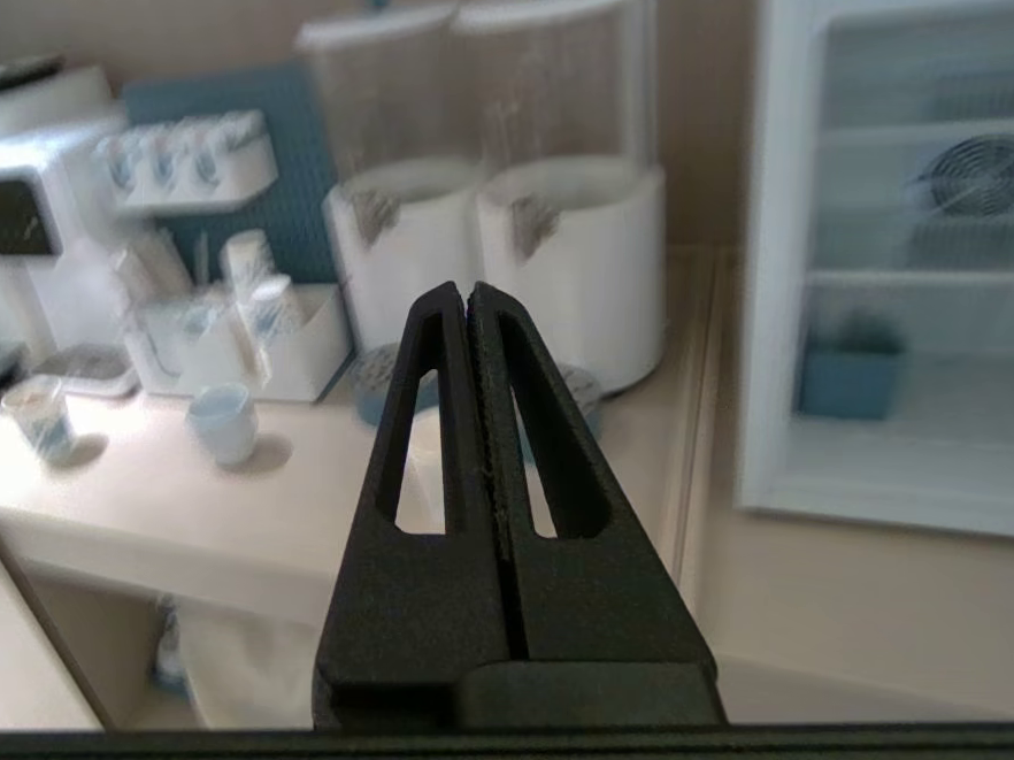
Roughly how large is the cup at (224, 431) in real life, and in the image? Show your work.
True size ~ 9.9 cm
Endpoints: (214, 387), (232, 466)
Apparent size = sqrt((232 - 214)**2 + (466 - 387)**2) = 81 px
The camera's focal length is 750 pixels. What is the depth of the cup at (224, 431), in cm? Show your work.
Distance from the camera = focal length * true size / apparent size = 750 * 9.9 / 81 = 91.7 cm
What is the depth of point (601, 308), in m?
0.826
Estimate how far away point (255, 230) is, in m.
1.065
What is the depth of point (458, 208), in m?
0.895
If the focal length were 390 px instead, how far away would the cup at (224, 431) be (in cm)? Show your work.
Distance from the camera = focal length * true size / apparent size = 390 * 9.9 / 81 = 47.7 cm
